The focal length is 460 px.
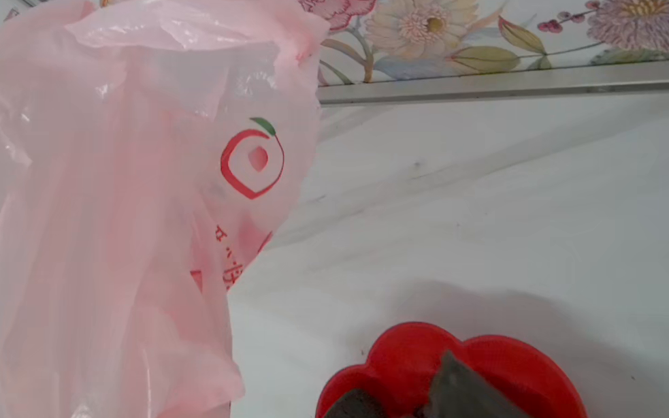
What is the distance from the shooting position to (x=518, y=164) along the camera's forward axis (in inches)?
20.62

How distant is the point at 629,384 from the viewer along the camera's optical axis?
436mm

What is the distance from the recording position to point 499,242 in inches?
20.01

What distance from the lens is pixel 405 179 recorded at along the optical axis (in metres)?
0.575

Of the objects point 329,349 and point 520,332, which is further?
point 329,349

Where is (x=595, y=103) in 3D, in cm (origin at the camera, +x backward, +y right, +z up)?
(-51.0, 23.8, 10.1)

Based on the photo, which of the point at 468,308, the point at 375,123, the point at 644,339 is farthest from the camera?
the point at 375,123

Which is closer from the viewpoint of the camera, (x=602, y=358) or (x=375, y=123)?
(x=602, y=358)

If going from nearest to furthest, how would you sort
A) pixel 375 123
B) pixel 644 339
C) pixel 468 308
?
1. pixel 644 339
2. pixel 468 308
3. pixel 375 123

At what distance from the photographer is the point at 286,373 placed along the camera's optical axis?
0.565 m

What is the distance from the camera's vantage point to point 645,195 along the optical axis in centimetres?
47.0

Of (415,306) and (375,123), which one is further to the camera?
(375,123)

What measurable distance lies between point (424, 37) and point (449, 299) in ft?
0.903

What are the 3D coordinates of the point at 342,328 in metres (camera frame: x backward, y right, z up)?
(-0.552, 0.001, -0.119)

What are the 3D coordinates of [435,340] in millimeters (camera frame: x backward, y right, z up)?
(-459, 79, -102)

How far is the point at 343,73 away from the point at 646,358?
0.422 metres

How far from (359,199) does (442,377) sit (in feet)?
1.607

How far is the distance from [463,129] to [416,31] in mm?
119

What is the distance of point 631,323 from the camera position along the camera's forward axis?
447mm

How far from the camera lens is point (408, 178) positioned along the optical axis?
1.884 feet

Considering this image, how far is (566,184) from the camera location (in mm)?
498

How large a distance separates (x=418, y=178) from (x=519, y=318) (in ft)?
0.534

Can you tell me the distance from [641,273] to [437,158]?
0.191 m
